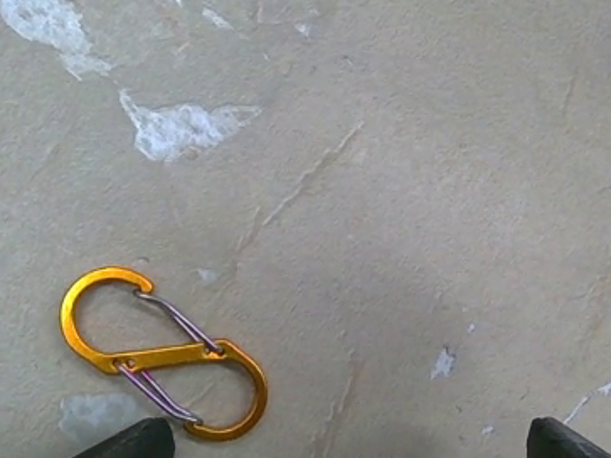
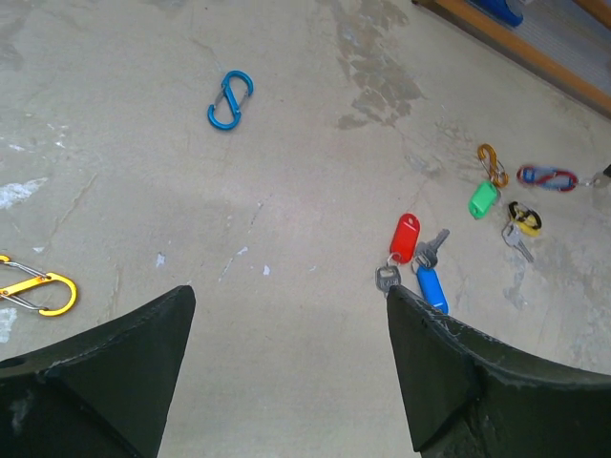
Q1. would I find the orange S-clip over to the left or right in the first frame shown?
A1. Left

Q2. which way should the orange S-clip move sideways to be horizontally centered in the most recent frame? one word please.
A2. Right

